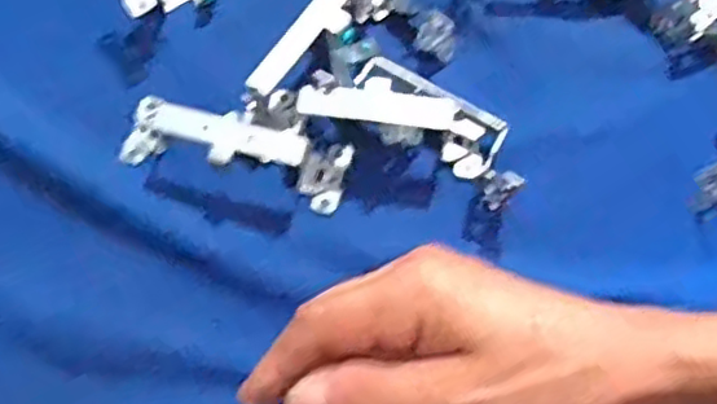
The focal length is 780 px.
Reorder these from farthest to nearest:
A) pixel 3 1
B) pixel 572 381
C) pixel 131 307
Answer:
1. pixel 3 1
2. pixel 131 307
3. pixel 572 381

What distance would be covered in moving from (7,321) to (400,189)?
0.621ft

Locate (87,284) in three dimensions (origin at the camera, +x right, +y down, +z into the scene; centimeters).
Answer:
(-12.3, 3.7, 35.5)

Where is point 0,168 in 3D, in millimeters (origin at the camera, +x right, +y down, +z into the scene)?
(-169, -16, 366)

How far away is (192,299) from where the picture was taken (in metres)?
0.355

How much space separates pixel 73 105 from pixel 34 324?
0.346 feet

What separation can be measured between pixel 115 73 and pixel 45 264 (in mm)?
99

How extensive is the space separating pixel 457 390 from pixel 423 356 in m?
0.016

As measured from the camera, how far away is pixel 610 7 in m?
0.396

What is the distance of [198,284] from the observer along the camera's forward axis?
0.356m

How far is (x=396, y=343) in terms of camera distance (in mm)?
279

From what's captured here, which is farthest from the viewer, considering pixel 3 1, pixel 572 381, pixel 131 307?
pixel 3 1

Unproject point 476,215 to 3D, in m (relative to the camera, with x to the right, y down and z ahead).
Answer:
(0.056, 0.006, 0.367)

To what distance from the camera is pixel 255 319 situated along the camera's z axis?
0.356 meters

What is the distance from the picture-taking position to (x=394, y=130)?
353 mm

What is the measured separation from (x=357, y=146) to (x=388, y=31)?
0.213 ft

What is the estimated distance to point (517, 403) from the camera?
0.888 ft

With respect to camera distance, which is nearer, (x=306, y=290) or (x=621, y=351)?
(x=621, y=351)

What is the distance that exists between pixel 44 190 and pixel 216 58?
0.344 ft

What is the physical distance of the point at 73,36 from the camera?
387mm

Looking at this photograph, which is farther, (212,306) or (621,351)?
(212,306)

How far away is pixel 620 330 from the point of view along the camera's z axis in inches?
11.23

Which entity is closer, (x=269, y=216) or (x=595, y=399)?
(x=595, y=399)
